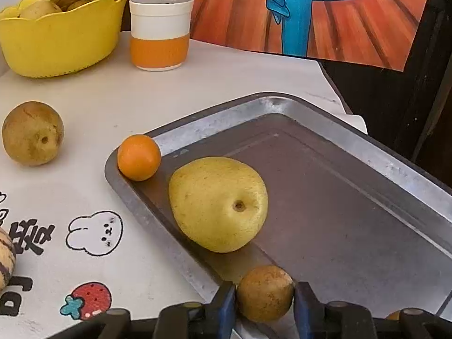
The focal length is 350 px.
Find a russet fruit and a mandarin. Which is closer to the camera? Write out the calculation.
Russet fruit: at (265, 291), depth ~ 13.7 cm
Mandarin: at (139, 157), depth ~ 23.3 cm
Compare the depths: 13.7 < 23.3
Answer: russet fruit
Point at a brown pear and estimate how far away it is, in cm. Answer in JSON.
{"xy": [33, 134], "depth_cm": 21.9}
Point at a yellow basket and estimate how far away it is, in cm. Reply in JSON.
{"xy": [58, 42], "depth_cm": 31.5}
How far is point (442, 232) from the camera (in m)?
0.241
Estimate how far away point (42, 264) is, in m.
0.181
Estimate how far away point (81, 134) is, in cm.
28.7
